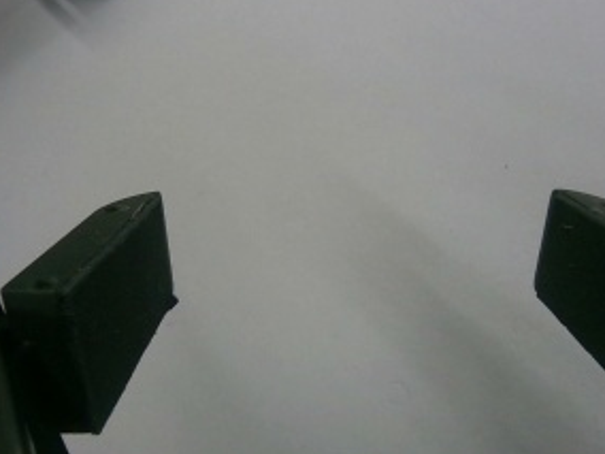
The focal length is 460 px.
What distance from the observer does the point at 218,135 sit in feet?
0.752

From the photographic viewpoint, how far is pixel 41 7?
36.3cm

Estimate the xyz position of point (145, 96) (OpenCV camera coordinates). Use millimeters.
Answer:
(-88, -74, 265)

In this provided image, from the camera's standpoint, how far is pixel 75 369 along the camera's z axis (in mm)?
67

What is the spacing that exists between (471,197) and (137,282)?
124 mm

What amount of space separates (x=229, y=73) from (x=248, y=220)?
9.6 centimetres

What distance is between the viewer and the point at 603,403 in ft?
0.403

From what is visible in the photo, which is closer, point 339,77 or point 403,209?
point 403,209

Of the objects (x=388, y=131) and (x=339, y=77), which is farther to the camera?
(x=339, y=77)

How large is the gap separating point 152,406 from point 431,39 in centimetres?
19.5

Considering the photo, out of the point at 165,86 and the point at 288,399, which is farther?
the point at 165,86

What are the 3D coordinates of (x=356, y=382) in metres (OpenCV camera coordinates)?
(0.018, 0.050, 0.150)

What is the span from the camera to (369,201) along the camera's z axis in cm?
18.1

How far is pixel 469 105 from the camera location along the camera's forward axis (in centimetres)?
18.6

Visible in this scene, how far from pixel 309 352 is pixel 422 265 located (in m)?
0.050

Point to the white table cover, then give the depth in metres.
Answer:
[382, 99], 0.204 metres

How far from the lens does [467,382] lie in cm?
13.8

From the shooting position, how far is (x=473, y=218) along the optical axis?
162 millimetres
